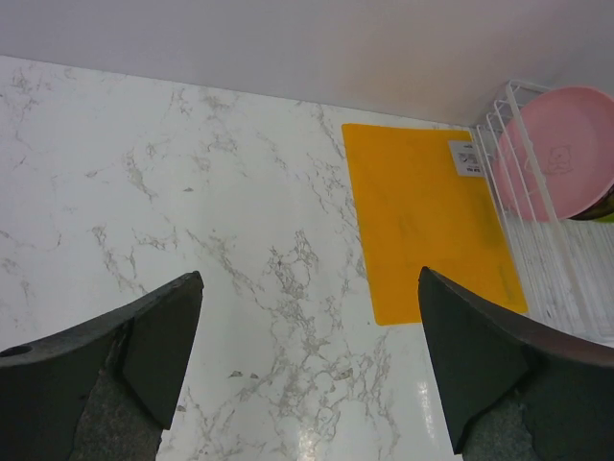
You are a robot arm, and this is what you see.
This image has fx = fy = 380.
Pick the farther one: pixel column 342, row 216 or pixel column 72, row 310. Pixel column 342, row 216.
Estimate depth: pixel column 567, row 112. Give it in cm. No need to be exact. 55 cm.
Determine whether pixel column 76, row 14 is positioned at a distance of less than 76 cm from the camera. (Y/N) Y.
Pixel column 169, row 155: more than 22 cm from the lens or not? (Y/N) Y.
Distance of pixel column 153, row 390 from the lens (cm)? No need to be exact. 10 cm.
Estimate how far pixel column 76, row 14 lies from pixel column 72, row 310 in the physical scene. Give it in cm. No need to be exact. 33 cm.
